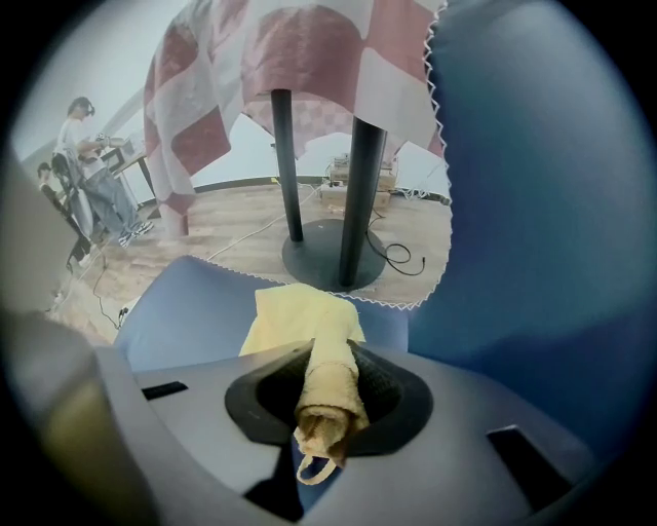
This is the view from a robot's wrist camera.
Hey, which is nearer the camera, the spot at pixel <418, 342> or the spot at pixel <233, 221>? The spot at pixel <418, 342> is closest.
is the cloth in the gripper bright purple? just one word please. no
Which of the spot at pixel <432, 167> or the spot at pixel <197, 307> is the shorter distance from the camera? The spot at pixel <197, 307> is nearer.
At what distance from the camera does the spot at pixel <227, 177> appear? I'd estimate 1.410 m.
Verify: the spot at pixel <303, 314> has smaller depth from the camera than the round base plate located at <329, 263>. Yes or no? Yes
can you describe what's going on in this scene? a gripper is holding a yellow cloth with a small loop on it, close to a blue surface. behind it, a red and white checked cloth hangs over dark poles on a round base, with cables on a wood-look floor. off to the left, people are sitting in the background.
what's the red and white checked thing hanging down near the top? it's a checked cloth, draped like a tablecloth.
